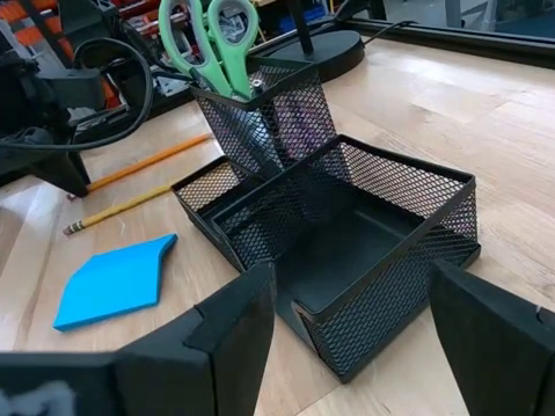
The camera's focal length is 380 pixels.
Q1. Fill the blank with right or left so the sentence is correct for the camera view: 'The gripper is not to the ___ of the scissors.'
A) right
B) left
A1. B)

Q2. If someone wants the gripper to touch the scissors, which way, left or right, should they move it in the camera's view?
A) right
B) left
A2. B)

